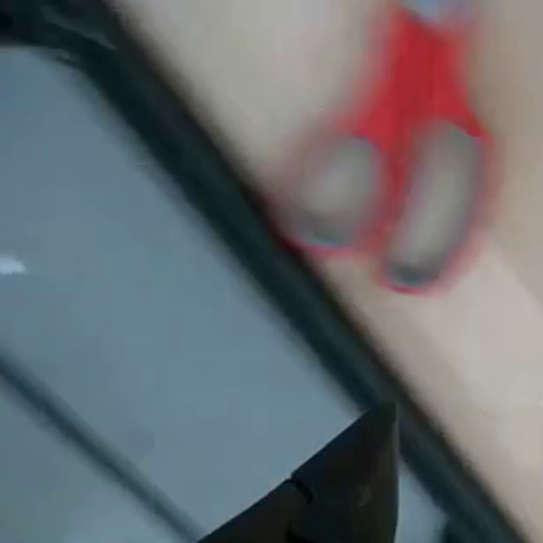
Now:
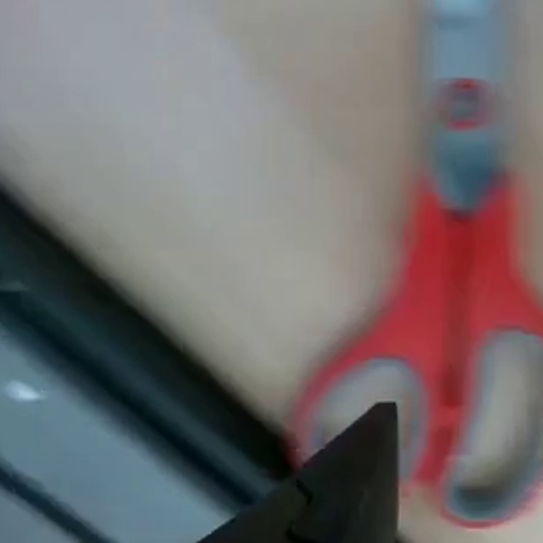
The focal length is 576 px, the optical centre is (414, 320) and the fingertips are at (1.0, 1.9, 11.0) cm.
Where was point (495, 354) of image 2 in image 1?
[440, 157]
